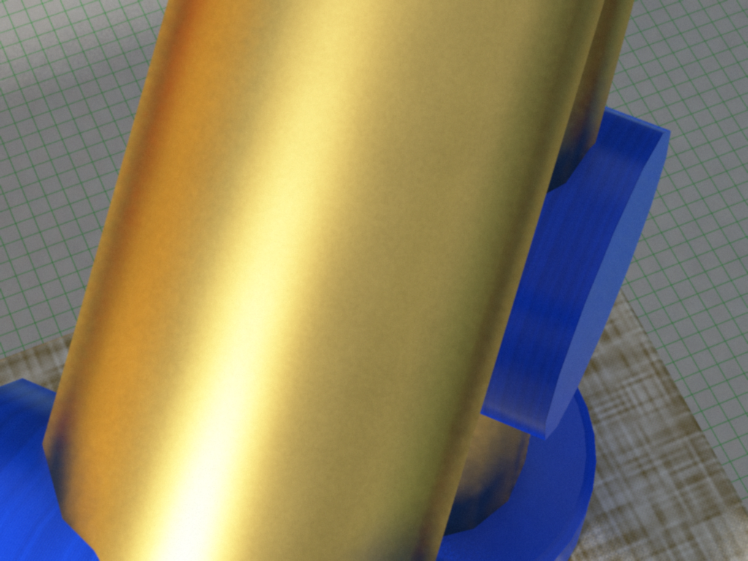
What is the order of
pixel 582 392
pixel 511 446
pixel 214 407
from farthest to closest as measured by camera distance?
pixel 582 392
pixel 511 446
pixel 214 407

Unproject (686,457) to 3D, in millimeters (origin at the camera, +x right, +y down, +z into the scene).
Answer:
(116, 66, 737)

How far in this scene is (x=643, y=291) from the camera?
5.999 feet

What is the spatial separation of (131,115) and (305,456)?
162.9 centimetres

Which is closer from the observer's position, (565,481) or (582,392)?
(565,481)

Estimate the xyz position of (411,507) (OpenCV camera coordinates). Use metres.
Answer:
(0.006, 0.037, 0.325)

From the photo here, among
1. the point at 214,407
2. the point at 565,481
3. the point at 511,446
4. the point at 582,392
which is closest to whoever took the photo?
the point at 214,407

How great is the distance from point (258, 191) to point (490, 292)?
4.3 cm

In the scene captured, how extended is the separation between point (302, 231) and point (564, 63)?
0.053 metres

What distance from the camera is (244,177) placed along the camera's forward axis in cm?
30.9

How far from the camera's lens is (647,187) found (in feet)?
1.819

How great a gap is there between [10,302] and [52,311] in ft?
0.132

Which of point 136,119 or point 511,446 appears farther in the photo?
point 511,446

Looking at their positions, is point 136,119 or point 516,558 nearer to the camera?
point 136,119

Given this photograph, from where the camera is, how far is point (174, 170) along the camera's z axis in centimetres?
31.6

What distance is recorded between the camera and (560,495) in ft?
2.269

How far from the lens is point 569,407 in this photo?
2.322 feet

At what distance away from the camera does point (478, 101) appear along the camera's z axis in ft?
1.021

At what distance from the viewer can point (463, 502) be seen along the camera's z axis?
661 millimetres

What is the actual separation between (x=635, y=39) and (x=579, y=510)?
1.328 m

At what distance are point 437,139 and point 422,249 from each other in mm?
17

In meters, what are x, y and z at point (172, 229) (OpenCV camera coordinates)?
(-0.032, -0.008, 0.316)

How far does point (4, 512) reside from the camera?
321mm
